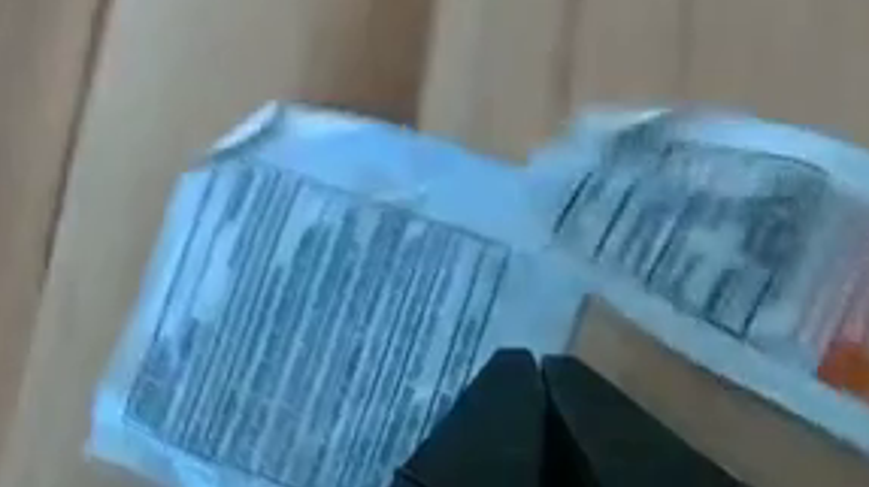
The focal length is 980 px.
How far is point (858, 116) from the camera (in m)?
0.112
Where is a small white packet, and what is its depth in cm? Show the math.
Pixel: (861, 291)
Endpoints: (760, 392), (856, 150)
Apparent span = sqrt((856 - 760)^2 + (392 - 150)^2) = 260 px
Actual span: about 3.0 cm
Depth = focal length * actual span / apparent span = 980 * 3.0 / 260 = 11.3 cm
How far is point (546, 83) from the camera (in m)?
0.119
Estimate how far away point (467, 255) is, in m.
0.115
